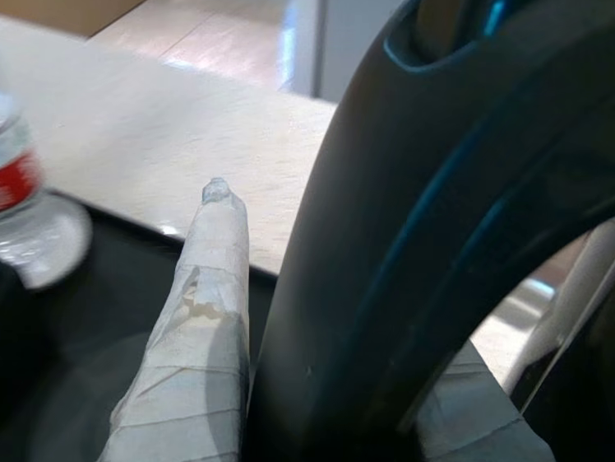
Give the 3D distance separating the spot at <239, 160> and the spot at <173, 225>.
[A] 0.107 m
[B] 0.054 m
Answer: [A]
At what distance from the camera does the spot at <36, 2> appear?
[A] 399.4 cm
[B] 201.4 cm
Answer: [B]
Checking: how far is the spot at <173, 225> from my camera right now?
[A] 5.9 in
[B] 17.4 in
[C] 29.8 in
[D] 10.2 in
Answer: [B]
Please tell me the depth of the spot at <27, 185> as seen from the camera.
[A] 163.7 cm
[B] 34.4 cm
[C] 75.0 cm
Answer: [B]
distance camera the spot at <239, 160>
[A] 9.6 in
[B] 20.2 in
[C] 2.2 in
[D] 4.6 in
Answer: [B]
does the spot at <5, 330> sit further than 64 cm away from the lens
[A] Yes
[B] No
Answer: [B]
